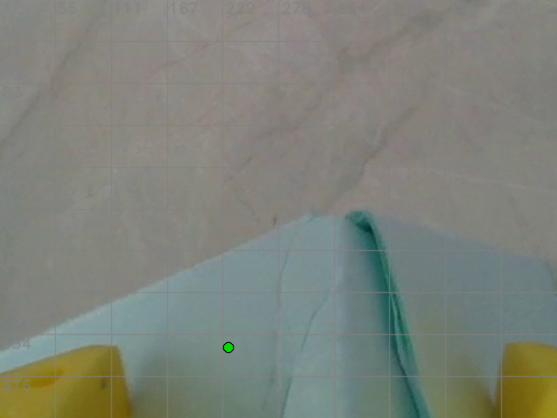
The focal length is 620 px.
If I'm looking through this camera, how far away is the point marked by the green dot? Approximately 9 centimeters.
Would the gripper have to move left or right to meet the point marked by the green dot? Left.
